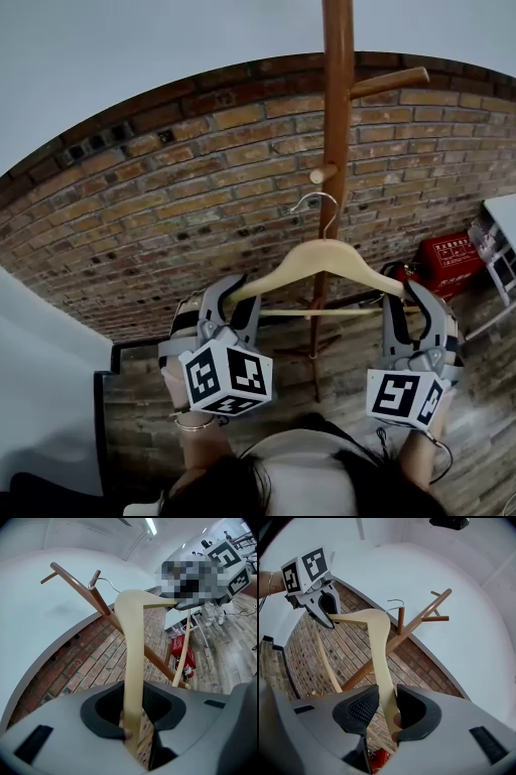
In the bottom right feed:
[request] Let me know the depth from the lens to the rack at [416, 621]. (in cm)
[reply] Around 25.2 centimeters.
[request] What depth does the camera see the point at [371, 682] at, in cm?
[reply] Around 53.0 centimeters.
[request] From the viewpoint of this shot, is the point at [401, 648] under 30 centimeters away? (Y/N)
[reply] N.
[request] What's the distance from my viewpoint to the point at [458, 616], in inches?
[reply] Around 17.2 inches.
